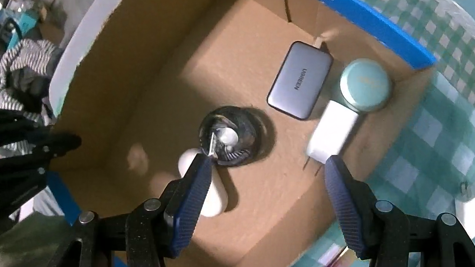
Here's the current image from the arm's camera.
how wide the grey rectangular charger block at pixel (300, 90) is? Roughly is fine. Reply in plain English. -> About 4 cm, judging by the image.
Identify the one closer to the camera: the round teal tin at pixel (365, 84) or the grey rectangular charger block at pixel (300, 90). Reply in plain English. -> The round teal tin, by the look of it.
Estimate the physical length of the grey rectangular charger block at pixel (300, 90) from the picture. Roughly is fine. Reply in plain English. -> Roughly 7 cm at its longest.
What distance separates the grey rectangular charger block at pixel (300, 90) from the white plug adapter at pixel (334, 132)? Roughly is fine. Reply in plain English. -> ~5 cm
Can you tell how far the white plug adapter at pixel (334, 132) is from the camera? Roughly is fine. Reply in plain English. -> It's 19 cm away.
